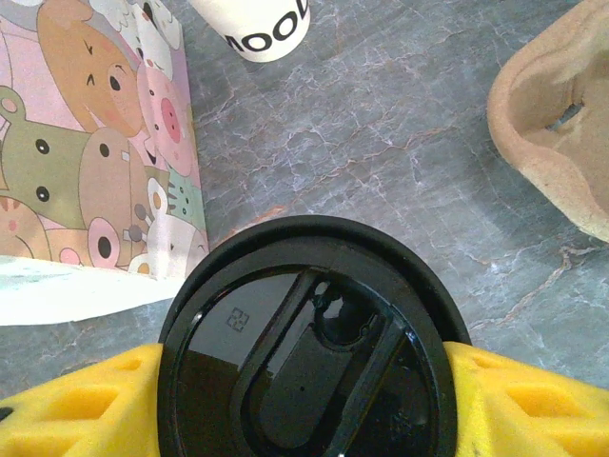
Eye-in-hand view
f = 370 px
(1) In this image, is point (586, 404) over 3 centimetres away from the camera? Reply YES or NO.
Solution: YES.
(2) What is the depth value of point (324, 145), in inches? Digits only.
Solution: 9.2
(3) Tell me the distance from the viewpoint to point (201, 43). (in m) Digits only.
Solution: 0.282
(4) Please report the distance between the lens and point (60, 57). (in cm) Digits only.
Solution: 15.1
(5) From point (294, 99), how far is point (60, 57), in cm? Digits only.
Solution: 13.4
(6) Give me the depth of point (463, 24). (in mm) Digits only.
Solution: 225
